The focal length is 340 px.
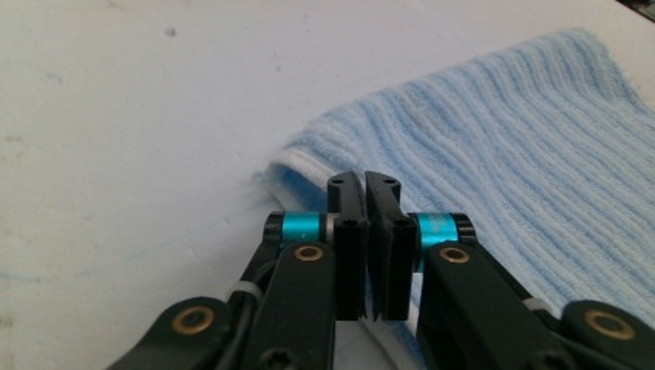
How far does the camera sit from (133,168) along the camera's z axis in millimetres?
121

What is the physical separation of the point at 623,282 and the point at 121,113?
0.22 m

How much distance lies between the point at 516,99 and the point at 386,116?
96 millimetres

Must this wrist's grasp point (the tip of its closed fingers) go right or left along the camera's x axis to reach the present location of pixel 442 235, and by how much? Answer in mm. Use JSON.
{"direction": "right", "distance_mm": 17}

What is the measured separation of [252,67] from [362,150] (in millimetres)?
76

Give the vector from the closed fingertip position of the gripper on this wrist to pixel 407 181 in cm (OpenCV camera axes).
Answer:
(2.3, -0.9, 2.6)

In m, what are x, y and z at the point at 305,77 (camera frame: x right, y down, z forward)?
(-0.012, -0.056, 0.176)

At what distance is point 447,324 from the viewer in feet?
0.20

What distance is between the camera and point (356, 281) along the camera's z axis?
80 millimetres

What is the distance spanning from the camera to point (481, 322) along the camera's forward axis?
53 mm

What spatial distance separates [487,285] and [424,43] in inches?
8.14

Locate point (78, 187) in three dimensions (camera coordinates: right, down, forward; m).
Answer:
(-0.084, 0.001, 0.112)

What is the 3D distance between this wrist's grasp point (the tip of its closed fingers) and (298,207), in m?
0.02

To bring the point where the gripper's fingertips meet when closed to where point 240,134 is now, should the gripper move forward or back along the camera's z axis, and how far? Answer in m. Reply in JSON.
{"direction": "forward", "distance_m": 0.029}

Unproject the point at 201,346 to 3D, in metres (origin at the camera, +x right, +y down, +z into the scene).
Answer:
(-0.019, 0.024, 0.051)

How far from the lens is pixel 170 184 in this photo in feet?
0.40

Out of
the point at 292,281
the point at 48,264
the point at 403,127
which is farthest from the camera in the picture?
the point at 403,127

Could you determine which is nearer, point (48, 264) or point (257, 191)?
point (48, 264)

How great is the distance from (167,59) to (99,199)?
8.1 centimetres

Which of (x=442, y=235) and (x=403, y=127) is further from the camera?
(x=403, y=127)

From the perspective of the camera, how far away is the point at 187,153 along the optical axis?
0.13 m

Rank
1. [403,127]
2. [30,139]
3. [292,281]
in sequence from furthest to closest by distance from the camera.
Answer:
[403,127]
[30,139]
[292,281]

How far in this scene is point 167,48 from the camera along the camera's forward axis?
0.16 meters

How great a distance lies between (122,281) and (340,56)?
0.518ft

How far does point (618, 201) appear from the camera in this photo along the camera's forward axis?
0.17 meters

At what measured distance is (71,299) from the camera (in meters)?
0.09
